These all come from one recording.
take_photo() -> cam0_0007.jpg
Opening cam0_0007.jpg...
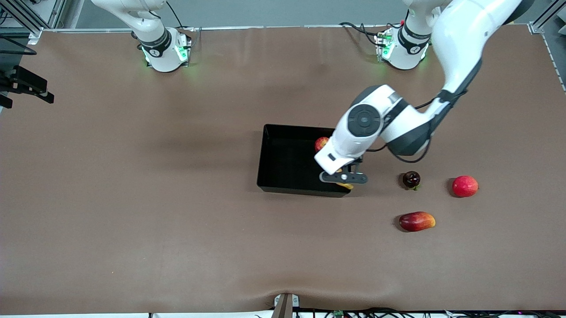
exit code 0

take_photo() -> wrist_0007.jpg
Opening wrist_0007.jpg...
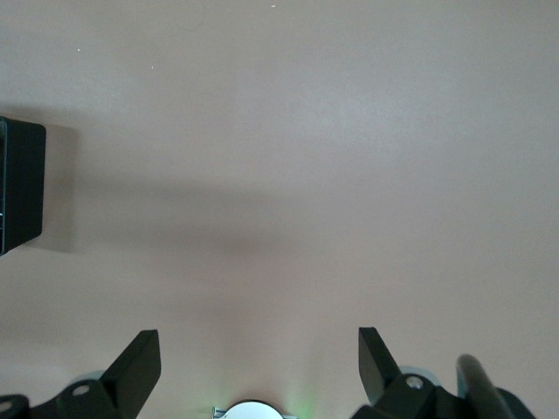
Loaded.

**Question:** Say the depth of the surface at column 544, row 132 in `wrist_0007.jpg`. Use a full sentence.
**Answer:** The estimated depth of the surface at column 544, row 132 in `wrist_0007.jpg` from the camera is 606 millimeters.

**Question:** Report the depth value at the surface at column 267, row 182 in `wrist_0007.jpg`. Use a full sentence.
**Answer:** The depth at the surface at column 267, row 182 in `wrist_0007.jpg` is 645 millimeters.

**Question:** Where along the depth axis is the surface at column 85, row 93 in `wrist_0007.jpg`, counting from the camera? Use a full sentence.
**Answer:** Looking through the camera, the surface at column 85, row 93 in `wrist_0007.jpg` is about 628 millimeters away.

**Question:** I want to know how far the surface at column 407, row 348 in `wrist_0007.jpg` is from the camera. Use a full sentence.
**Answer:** The surface at column 407, row 348 in `wrist_0007.jpg` appears at a camera distance of 699 millimeters.

